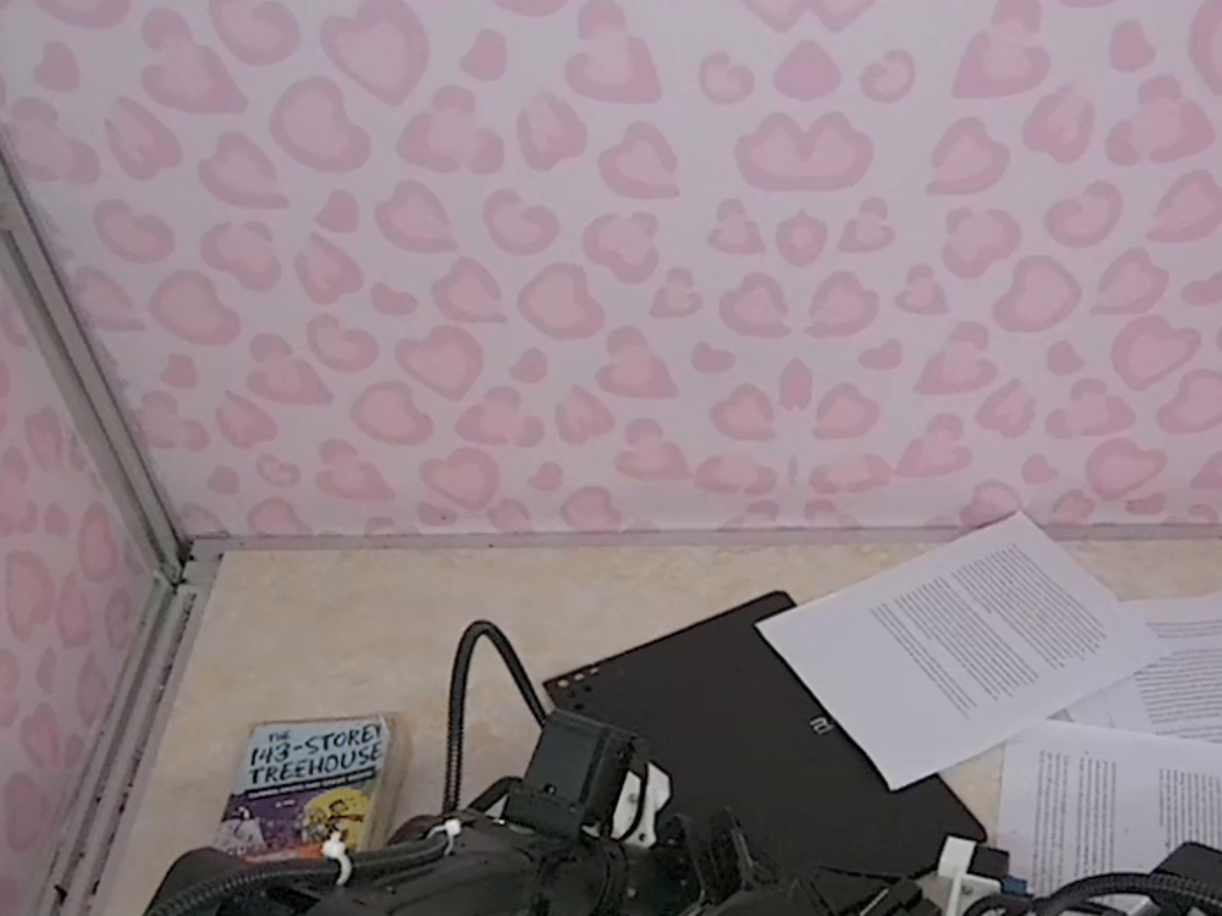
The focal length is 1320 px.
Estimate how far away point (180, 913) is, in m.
0.48
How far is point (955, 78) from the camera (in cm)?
94.2
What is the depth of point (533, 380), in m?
1.13
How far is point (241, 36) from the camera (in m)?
0.91
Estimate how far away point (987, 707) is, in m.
1.10
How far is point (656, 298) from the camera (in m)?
1.08
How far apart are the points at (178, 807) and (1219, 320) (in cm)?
94.3
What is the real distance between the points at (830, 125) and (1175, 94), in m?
0.25
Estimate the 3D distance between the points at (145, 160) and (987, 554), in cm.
77.2
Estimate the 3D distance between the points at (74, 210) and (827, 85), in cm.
57.6
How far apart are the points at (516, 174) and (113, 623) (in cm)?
56.1
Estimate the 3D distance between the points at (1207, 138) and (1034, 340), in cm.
20.4
